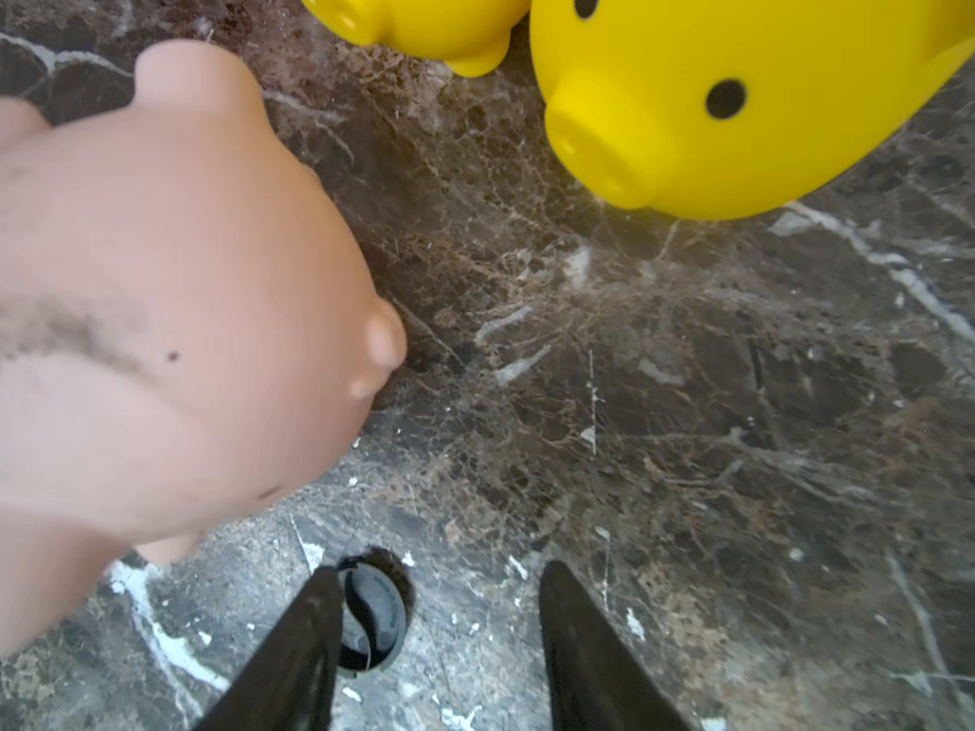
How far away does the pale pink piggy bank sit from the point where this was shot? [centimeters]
7.6 centimetres
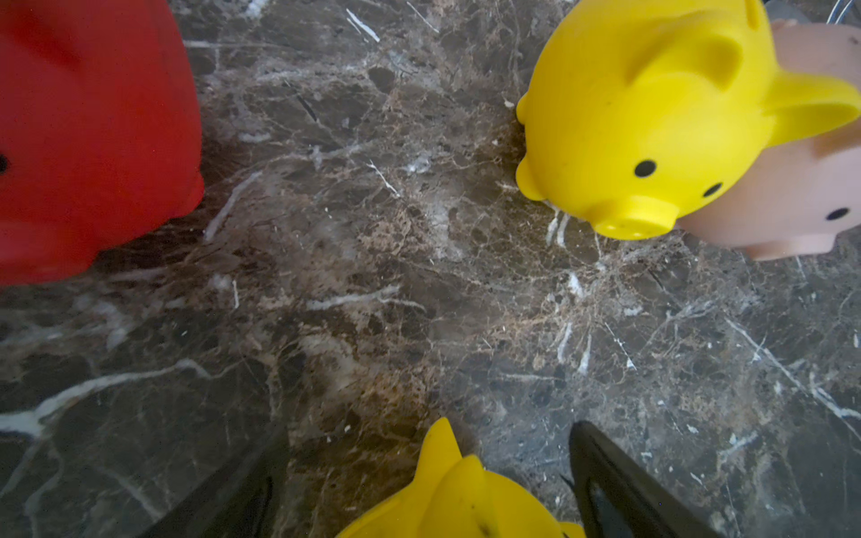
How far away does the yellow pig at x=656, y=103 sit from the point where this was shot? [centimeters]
11.3 centimetres
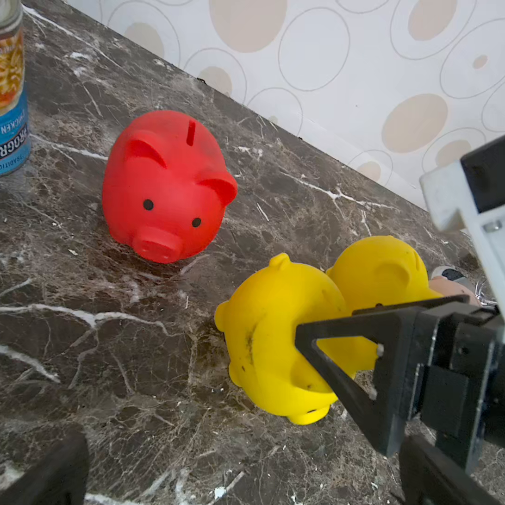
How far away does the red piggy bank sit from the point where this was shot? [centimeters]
21.8 centimetres
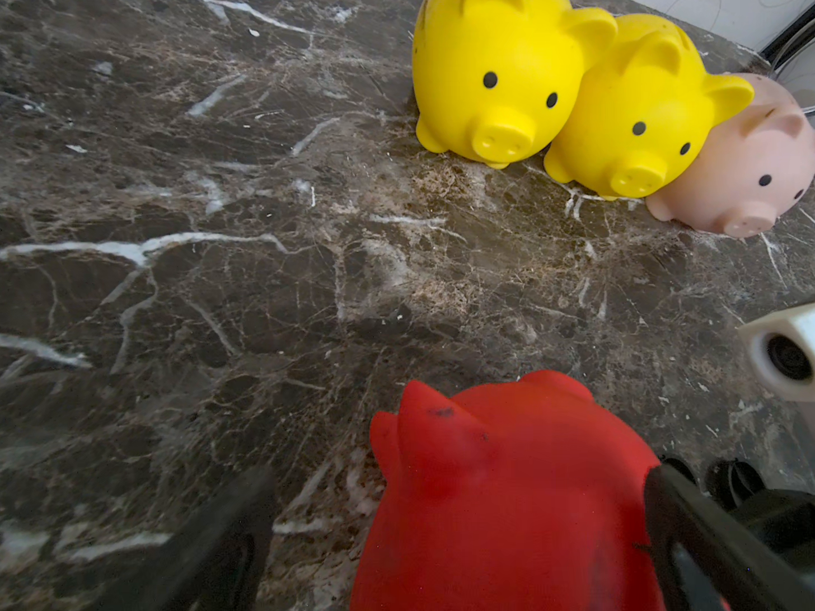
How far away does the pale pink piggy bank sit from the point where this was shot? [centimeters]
25.0 centimetres
